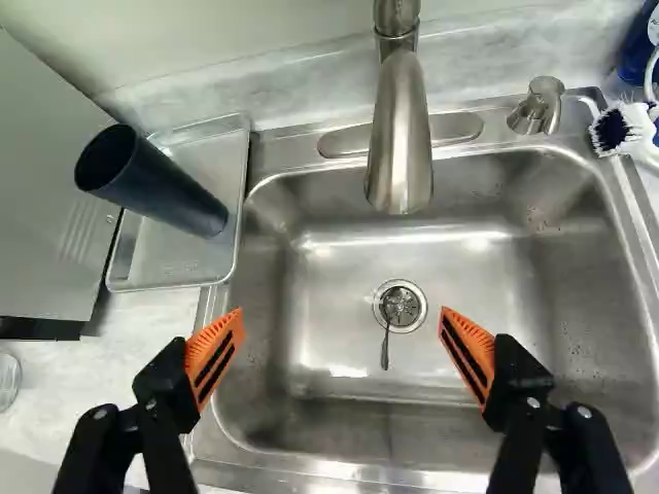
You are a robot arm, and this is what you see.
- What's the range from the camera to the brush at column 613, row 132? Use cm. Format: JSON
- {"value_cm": 30.6}
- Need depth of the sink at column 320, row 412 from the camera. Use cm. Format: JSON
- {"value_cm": 42.0}
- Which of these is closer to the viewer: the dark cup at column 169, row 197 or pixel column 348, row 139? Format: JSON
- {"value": "dark cup at column 169, row 197"}
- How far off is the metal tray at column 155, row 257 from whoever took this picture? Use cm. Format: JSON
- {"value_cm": 41.6}
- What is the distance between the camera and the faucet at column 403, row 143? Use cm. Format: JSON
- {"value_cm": 16.5}
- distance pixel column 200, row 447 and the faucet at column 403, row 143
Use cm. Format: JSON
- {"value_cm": 42.9}
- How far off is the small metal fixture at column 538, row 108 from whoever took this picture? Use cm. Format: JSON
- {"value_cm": 32.9}
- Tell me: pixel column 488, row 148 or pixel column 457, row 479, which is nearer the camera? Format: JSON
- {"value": "pixel column 457, row 479"}
